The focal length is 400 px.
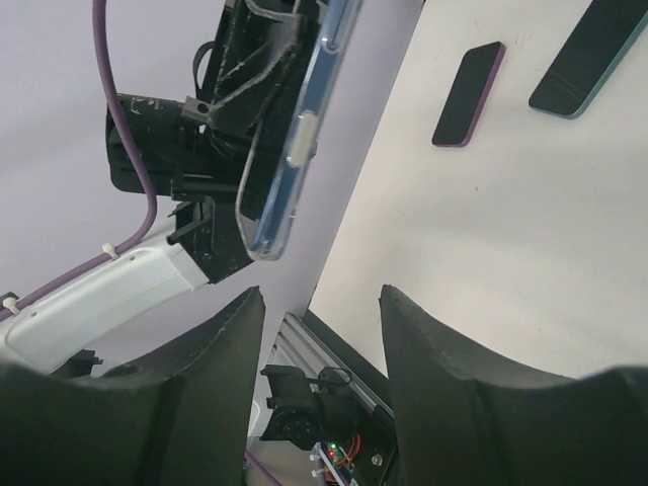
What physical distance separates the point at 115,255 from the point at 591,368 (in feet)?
1.330

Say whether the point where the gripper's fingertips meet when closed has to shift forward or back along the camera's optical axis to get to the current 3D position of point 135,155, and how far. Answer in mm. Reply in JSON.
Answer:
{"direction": "forward", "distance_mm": 116}

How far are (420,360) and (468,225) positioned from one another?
428 mm

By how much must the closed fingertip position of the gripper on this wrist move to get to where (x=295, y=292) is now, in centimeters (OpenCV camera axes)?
(-6.3, 7.6, 69.7)

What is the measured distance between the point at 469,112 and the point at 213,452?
54.5cm

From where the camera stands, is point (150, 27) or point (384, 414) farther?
point (150, 27)

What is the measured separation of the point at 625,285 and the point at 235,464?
1.150 feet

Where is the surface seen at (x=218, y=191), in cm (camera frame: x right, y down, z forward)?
(-8.2, -4.3, 30.3)

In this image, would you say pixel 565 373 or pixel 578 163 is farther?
pixel 578 163

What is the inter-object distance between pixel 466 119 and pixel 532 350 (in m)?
0.312

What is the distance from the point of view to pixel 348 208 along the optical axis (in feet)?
2.432

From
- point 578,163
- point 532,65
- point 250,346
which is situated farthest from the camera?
point 532,65

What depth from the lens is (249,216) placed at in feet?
0.620

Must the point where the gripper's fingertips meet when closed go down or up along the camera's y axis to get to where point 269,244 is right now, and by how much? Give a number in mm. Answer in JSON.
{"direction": "up", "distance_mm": 19}

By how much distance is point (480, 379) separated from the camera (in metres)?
0.064

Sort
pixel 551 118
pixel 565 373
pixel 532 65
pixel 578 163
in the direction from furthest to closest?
pixel 532 65
pixel 551 118
pixel 578 163
pixel 565 373

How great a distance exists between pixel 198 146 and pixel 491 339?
339mm

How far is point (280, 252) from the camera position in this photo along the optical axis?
160mm

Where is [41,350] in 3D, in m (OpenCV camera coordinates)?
(-0.233, 0.084, 0.321)

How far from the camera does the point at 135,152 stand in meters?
0.265

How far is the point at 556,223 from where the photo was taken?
0.388 metres

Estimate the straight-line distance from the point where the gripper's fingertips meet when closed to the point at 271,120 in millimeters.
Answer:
96

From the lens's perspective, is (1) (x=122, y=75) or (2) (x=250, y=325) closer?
(2) (x=250, y=325)

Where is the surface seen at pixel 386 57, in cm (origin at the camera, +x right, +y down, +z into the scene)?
(12.5, -39.3, 80.6)

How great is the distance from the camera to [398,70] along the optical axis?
787mm

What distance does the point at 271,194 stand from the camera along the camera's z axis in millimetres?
151

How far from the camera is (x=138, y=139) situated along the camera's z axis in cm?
27.1
